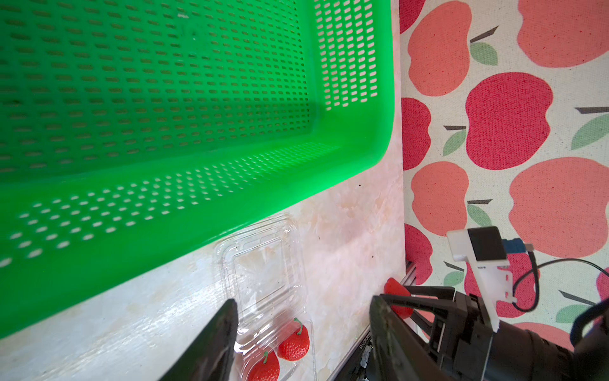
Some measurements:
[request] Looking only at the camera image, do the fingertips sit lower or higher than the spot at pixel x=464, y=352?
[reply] Higher
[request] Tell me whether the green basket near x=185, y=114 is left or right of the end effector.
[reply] Left
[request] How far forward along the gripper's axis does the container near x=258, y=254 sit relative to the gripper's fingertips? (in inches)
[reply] 4.9in
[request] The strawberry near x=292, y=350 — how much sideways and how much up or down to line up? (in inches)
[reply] Left: 0.4in, down: 7.1in
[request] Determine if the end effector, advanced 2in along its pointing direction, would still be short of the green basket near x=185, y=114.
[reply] Yes
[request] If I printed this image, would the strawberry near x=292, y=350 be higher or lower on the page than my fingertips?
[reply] Lower
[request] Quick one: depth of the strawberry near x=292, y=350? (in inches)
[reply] 9.7in
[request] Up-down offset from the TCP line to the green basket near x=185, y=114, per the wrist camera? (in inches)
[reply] Up: 2.3in
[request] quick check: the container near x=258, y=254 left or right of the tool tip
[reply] Left
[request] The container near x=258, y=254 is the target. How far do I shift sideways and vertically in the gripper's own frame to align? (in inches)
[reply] Left: 1.9in, down: 3.4in
